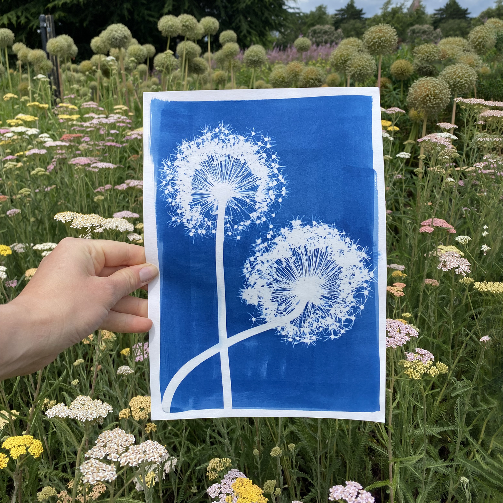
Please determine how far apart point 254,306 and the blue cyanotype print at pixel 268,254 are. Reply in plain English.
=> Roughly 4.9cm in a straight line.
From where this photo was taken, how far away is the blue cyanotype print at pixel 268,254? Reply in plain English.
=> 63.1cm, roughly.
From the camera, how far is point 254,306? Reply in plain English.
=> 63.5cm from the camera.
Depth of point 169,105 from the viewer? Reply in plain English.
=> 64.6cm, roughly.
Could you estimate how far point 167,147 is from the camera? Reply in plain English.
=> Estimated at 64.1cm.
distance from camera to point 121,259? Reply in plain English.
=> Point 121,259 sits about 69.5cm away.
